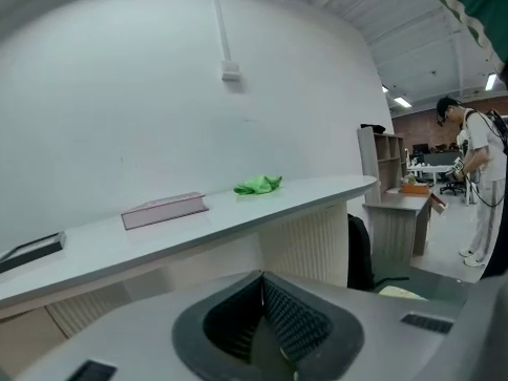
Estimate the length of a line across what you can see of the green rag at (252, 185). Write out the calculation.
Real size ≈ 12.6 cm
Edges: (235, 185), (279, 185)
Size in the image = 279 - 235 = 44 px
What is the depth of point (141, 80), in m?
0.482
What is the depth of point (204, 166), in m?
0.628
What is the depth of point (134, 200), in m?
0.520
